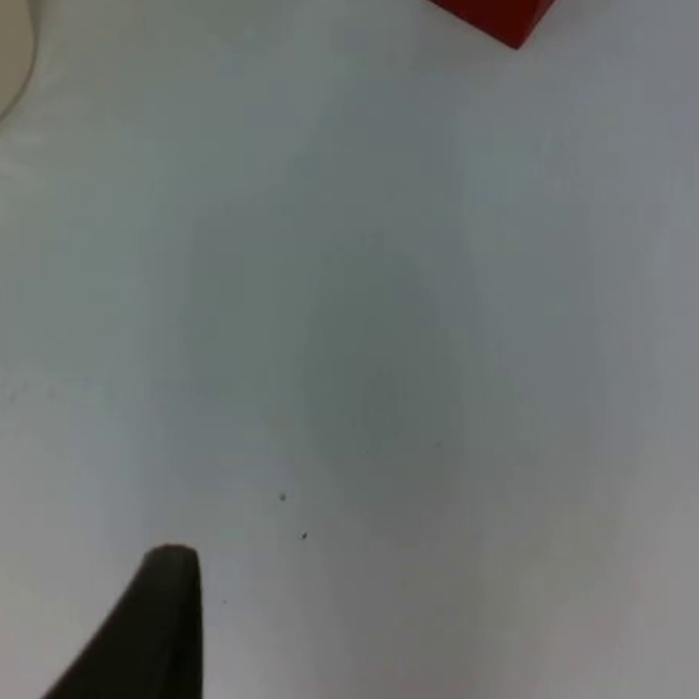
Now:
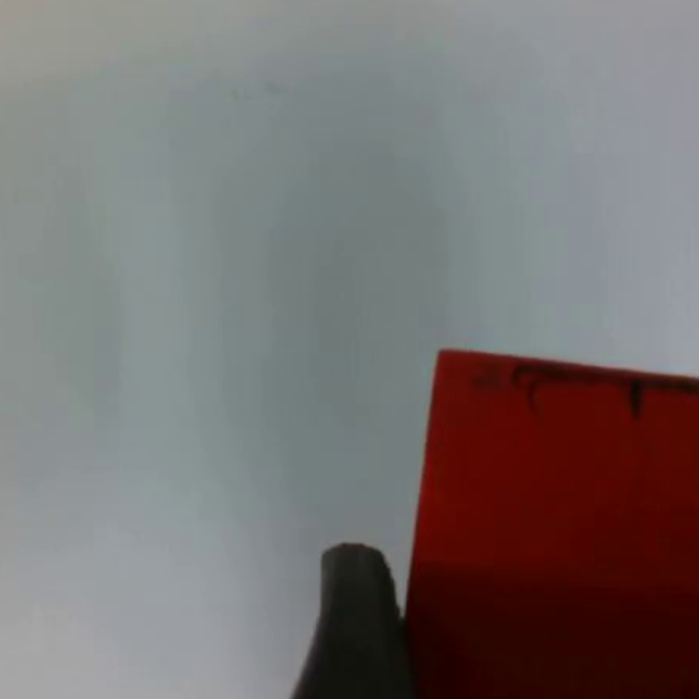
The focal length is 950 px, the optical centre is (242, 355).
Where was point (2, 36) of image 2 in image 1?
out of view
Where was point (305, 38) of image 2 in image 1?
out of view
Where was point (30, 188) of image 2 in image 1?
out of view
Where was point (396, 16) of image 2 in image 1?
out of view
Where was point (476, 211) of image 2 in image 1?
out of view
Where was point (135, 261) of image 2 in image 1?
out of view
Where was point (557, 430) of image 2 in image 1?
out of view
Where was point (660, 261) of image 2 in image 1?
out of view
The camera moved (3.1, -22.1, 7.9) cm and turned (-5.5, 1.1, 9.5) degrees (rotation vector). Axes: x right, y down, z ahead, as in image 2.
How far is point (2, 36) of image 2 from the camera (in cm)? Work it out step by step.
Same point in image 1: out of view, so can't triangulate
Estimated depth ~ 35.5 cm
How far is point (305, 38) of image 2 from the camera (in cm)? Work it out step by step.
Same point in image 1: out of view, so can't triangulate
Estimated depth ~ 34.9 cm
